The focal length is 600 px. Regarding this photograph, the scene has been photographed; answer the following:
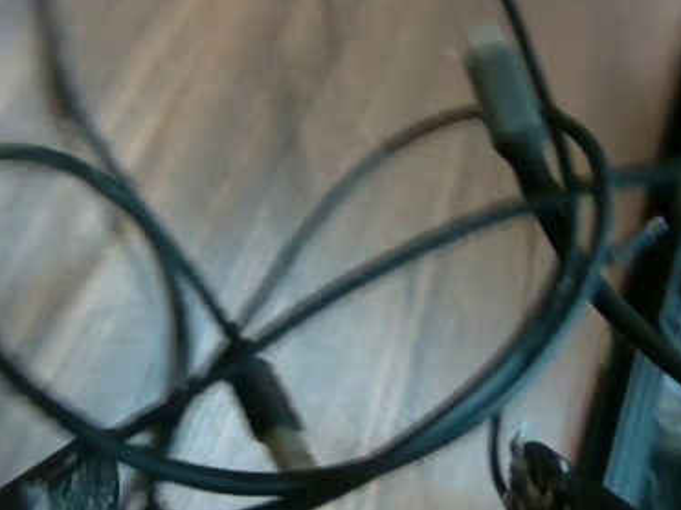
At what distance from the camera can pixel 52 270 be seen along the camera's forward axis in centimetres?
14.2

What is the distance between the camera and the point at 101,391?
6.03 inches

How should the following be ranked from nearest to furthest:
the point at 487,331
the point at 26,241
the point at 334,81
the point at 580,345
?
the point at 26,241
the point at 334,81
the point at 487,331
the point at 580,345

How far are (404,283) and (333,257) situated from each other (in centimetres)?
4.1

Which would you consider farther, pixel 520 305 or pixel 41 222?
pixel 520 305

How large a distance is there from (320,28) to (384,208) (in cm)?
6.8

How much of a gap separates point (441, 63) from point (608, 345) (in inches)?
9.20

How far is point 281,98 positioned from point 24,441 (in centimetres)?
11.9

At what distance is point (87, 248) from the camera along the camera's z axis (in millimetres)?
148

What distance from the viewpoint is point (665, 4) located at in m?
0.406

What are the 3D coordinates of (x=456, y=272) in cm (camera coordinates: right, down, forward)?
(5.0, 0.8, 26.0)

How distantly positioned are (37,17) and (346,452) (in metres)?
0.170

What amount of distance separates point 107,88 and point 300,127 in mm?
64

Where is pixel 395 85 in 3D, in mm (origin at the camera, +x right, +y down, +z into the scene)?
(20, -63, 223)

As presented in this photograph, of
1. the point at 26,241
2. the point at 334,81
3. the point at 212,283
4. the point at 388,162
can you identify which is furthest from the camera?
the point at 388,162

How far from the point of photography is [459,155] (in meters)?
0.255

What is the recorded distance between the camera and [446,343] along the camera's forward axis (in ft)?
0.850

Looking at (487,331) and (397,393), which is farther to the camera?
(487,331)

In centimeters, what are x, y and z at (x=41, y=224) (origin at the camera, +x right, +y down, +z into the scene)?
(-7.1, -0.7, 14.0)

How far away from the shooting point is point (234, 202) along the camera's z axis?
17.7 cm

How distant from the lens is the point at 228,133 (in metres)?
0.174

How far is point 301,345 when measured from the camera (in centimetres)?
20.1
